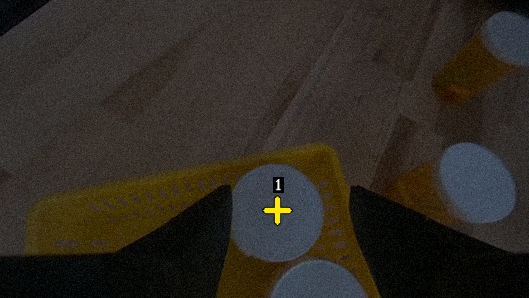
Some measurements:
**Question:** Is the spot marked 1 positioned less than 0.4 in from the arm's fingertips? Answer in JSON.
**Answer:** {"answer": false}

